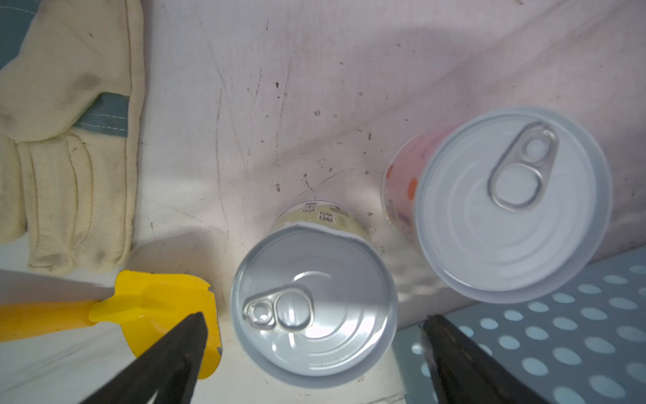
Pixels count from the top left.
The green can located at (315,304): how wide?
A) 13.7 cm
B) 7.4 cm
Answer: B) 7.4 cm
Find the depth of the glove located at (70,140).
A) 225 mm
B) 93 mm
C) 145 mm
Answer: C) 145 mm
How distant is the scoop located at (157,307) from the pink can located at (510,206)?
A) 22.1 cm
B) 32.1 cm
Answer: A) 22.1 cm
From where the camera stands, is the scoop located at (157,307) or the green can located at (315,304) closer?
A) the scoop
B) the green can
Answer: B) the green can
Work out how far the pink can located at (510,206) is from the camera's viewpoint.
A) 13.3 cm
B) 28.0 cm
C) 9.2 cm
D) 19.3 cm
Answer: C) 9.2 cm
